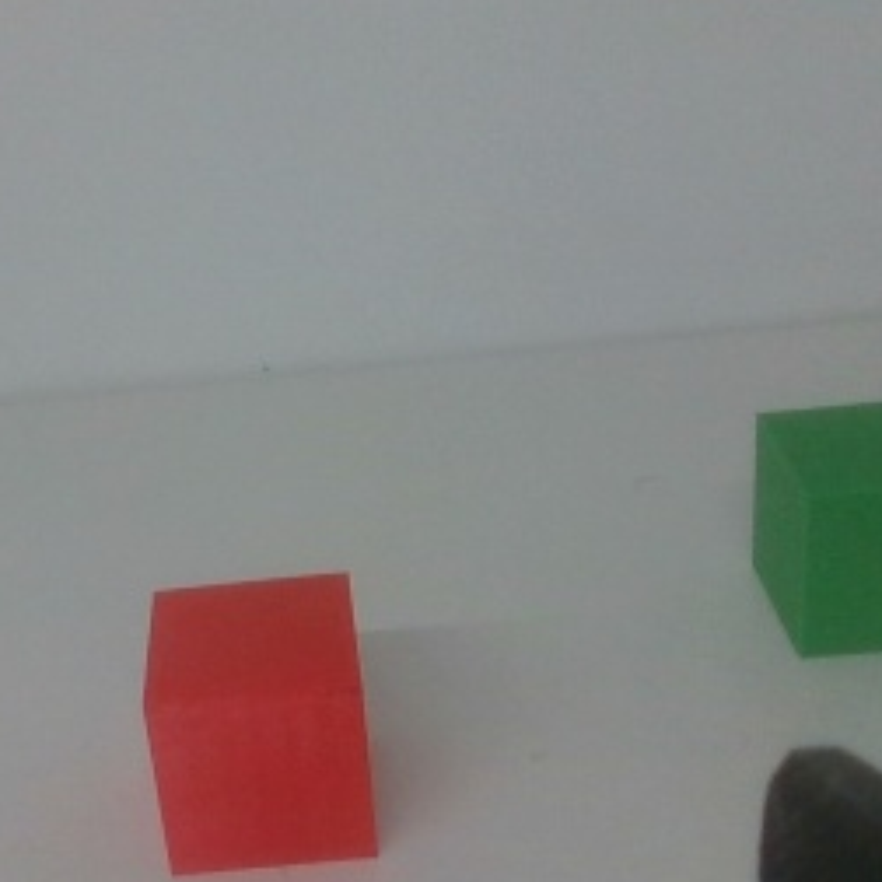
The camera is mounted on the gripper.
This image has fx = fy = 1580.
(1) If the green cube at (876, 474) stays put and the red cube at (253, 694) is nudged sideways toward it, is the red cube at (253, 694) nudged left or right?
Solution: Right
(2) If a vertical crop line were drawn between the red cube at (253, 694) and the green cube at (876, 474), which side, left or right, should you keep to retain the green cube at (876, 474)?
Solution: Right
